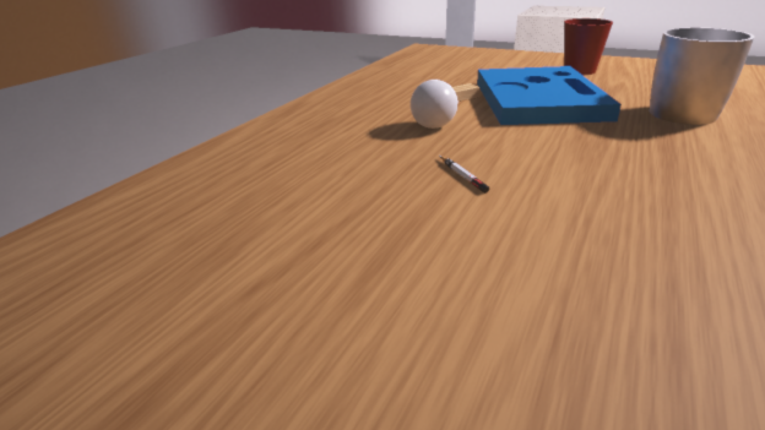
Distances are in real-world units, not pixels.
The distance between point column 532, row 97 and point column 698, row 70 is 0.175 m.
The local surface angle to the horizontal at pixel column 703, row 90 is 86 deg.
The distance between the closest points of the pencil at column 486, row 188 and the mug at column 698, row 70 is 0.285 m.
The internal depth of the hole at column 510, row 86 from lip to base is 0.004 m.
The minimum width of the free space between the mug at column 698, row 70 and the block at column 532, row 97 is 0.046 m.
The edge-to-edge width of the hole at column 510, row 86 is 0.047 m.
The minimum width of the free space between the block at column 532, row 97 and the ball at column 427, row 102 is 0.054 m.
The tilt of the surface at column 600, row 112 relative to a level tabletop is 90 deg.
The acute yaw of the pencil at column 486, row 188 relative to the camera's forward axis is 22 deg.
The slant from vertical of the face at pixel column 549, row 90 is 88 deg.
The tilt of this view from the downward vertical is 59 deg.
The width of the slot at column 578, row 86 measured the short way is 0.023 m.
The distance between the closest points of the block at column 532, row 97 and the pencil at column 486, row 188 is 0.124 m.
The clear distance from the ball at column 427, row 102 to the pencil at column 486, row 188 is 0.069 m.
